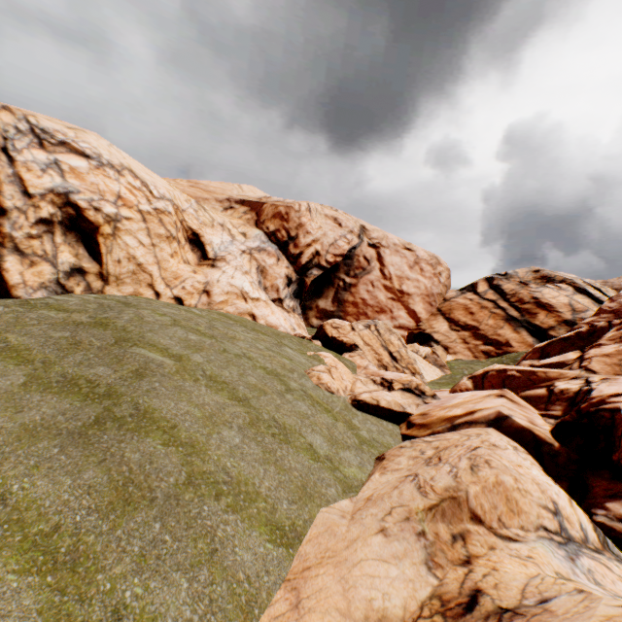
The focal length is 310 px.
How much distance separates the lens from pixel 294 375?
1494cm

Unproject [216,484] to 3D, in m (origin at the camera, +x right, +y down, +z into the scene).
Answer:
(-2.26, 4.13, 7.41)

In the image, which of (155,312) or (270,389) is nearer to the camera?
(270,389)

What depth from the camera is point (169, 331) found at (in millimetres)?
14297

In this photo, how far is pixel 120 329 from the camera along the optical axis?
43.7 feet

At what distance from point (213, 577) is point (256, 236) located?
3023cm

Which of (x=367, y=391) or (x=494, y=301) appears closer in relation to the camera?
(x=367, y=391)

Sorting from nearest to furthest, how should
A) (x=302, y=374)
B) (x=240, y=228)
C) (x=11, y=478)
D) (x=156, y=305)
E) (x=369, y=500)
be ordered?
(x=11, y=478)
(x=369, y=500)
(x=302, y=374)
(x=156, y=305)
(x=240, y=228)

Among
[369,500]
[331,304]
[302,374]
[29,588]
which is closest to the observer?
[29,588]

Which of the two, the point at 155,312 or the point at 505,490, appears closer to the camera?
the point at 505,490

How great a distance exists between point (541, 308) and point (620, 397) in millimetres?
28486

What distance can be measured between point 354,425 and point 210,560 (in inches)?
314

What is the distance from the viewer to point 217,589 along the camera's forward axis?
18.4 feet

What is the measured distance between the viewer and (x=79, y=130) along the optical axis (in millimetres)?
21516

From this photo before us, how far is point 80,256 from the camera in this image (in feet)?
59.0

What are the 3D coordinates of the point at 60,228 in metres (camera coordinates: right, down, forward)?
(-13.83, -4.54, 17.19)

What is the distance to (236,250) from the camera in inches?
1174

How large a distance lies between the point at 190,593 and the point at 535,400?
15.7 metres

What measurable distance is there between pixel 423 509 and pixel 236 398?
22.0 ft

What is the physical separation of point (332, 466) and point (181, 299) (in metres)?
17.8

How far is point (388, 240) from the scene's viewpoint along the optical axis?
40.8m

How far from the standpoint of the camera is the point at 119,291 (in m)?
19.6

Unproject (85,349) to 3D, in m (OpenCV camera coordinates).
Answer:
(-8.40, 1.43, 11.56)
